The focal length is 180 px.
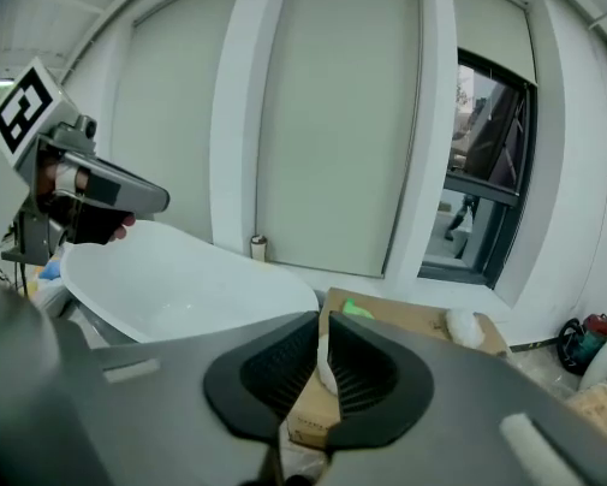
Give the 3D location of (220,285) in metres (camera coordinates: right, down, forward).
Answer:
(-0.486, 0.252, 1.027)

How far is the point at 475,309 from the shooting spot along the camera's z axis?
759 mm

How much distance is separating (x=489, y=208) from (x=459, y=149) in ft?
1.715

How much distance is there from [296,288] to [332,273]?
299 millimetres

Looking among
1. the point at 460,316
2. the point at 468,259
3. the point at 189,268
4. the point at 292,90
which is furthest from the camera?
the point at 468,259

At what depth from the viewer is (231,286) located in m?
1.013

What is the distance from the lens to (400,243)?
31.69 inches

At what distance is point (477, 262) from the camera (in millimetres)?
1068

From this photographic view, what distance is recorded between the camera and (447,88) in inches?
16.87

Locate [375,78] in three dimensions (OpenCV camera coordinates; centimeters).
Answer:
(33.1, -79.8, 63.2)

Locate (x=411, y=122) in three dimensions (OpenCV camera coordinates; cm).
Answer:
(51.0, -58.0, 66.4)

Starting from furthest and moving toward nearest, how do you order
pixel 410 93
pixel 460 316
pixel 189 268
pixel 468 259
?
pixel 468 259, pixel 189 268, pixel 410 93, pixel 460 316

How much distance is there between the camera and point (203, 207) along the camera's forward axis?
1.131m

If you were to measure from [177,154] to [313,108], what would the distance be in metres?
0.961

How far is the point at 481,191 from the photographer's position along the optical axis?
756 millimetres

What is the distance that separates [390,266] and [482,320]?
1.734 feet

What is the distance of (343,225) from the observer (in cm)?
94.3

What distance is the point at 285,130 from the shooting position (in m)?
0.843

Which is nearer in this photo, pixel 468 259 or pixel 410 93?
pixel 410 93

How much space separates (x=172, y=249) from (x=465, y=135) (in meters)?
2.122

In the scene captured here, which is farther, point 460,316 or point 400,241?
point 400,241

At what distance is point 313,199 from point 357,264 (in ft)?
1.454

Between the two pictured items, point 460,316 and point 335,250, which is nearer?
point 460,316
